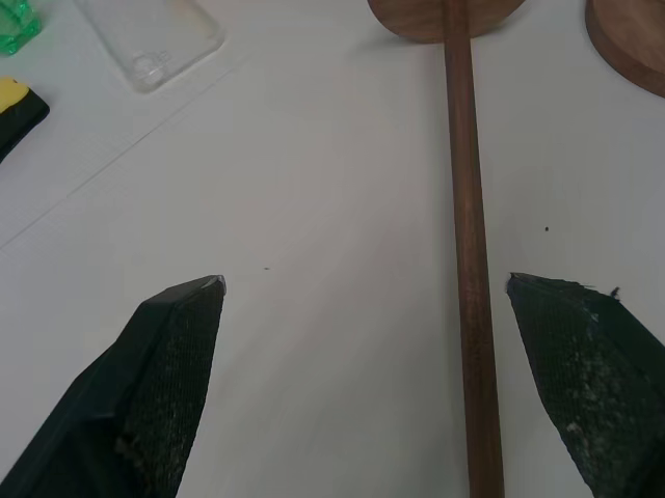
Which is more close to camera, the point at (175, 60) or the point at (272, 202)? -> The point at (272, 202) is in front.
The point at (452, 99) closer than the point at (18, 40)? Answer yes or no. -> Yes.
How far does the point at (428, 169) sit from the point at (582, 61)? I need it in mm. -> Roughly 103mm in a straight line.
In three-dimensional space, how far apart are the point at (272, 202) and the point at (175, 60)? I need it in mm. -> Estimated: 155mm.
